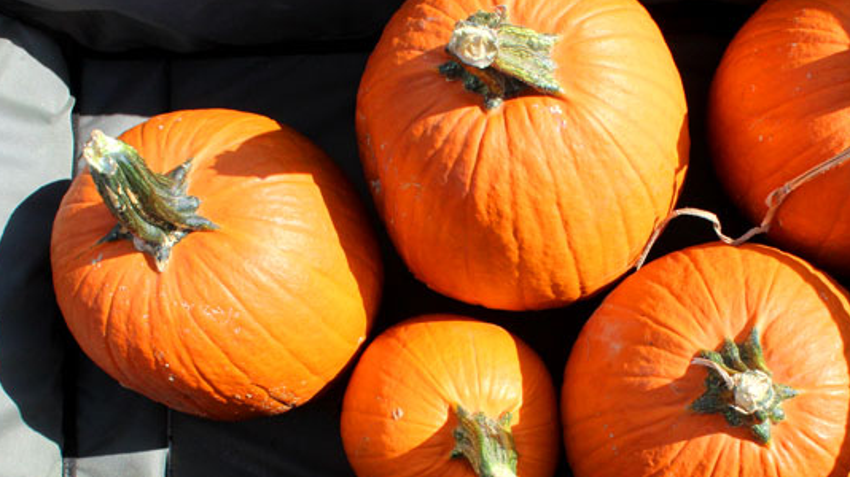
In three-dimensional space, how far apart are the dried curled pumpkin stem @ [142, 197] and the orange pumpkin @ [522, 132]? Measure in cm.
29.7
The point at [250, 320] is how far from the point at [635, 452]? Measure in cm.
33.3
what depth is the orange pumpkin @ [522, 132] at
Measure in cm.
74.8
